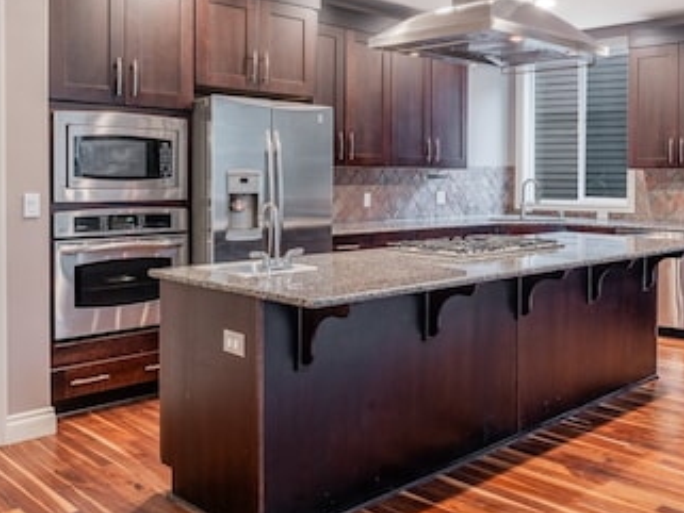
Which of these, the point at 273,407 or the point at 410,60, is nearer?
the point at 273,407

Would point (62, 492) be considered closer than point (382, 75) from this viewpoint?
Yes

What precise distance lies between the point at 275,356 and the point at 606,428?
1.99 m

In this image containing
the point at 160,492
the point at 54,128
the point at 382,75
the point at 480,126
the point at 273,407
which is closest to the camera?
the point at 273,407

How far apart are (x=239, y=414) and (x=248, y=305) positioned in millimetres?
392

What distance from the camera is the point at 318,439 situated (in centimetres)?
284

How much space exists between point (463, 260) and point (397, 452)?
2.77 ft

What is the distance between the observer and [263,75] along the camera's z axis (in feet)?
15.8

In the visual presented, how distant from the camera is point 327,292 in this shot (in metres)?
2.50

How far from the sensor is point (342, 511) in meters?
2.94

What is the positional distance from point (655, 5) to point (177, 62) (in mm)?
3767

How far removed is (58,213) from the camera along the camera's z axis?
3.99m

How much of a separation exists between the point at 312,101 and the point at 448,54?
5.04 feet

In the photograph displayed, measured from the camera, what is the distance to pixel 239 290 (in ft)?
8.55

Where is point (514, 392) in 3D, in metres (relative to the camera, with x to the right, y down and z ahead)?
(0.82, 0.64, 3.64)

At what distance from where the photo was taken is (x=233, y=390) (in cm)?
277

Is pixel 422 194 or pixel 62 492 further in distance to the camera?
pixel 422 194

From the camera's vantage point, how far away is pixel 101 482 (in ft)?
10.9

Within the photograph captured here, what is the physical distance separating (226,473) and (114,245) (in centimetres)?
179

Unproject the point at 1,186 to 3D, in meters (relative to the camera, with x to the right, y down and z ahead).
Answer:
(-1.56, -0.33, 3.68)

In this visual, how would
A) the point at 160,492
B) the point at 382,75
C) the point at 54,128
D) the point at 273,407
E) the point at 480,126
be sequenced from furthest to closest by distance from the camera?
the point at 480,126 > the point at 382,75 > the point at 54,128 > the point at 160,492 > the point at 273,407

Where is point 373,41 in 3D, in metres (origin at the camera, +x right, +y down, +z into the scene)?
(0.16, -1.08, 3.77)

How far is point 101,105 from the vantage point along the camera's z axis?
4149mm
